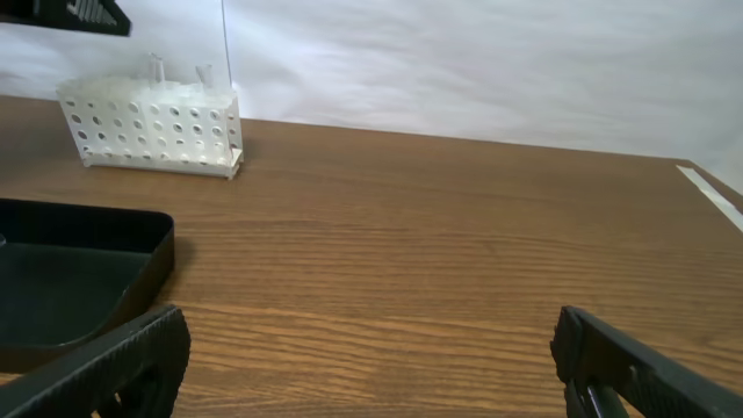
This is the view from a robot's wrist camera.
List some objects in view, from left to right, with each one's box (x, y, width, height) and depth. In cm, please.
- black plastic tray: [0, 199, 174, 174], 31.2 cm
- white perforated plastic basket: [57, 77, 187, 102], 42.3 cm

